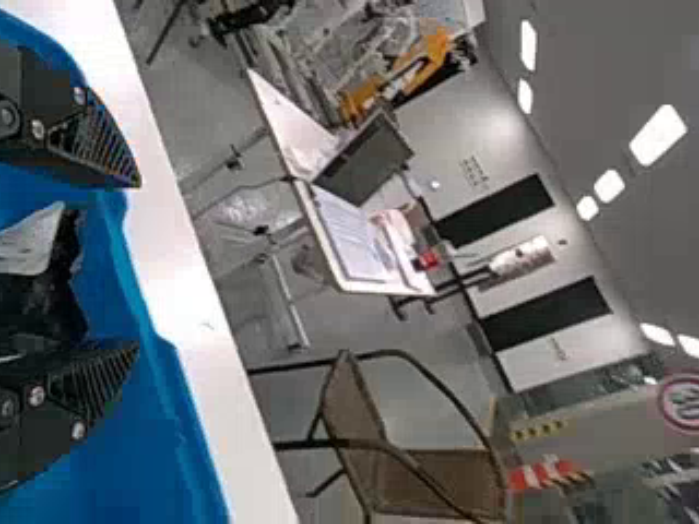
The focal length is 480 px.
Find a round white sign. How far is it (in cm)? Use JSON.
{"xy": [691, 407], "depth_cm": 368.6}
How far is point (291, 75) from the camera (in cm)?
455.8
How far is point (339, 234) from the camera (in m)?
1.130
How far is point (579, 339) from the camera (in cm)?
819.6
